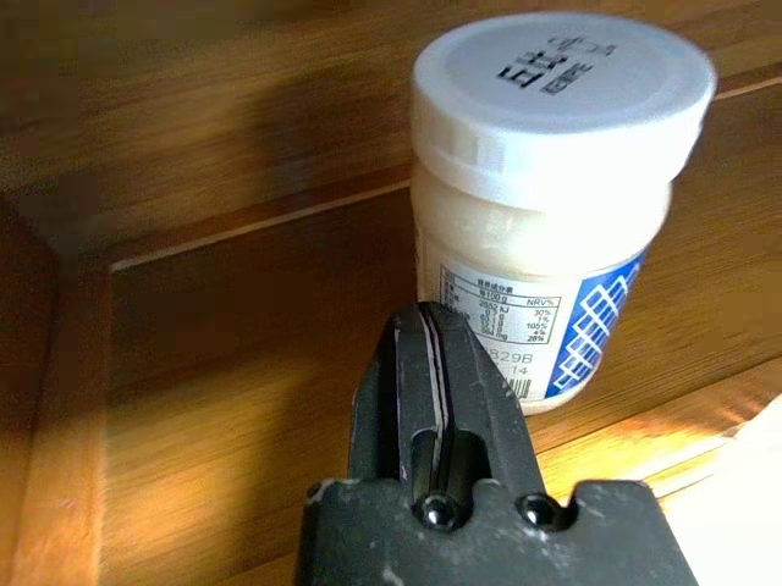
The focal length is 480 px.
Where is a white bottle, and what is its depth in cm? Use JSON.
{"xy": [557, 121], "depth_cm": 7.9}
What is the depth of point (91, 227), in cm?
20.3
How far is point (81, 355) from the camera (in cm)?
17.7
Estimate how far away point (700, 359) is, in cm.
15.2
